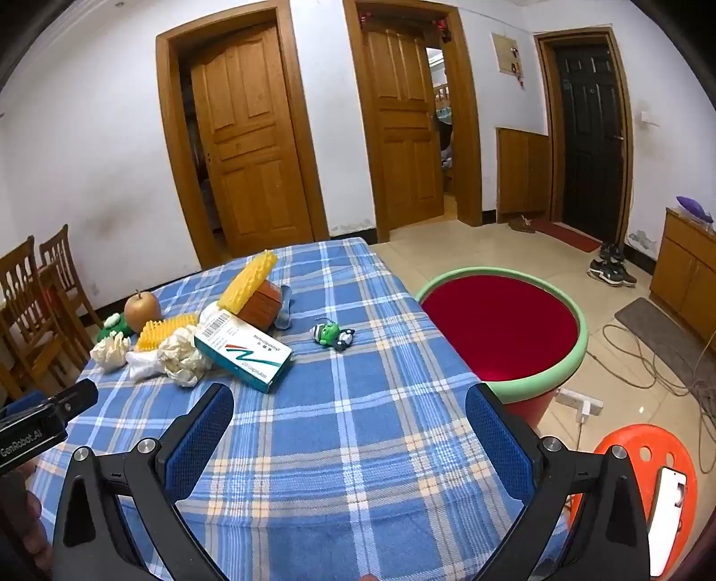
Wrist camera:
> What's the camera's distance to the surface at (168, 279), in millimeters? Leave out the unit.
1782
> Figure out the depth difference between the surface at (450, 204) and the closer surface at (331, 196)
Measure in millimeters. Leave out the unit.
956
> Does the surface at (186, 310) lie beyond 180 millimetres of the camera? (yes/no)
Yes
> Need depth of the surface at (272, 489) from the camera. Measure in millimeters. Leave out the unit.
157
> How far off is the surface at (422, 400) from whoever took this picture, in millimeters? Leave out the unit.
210
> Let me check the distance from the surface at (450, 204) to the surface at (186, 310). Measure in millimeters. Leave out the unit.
2943
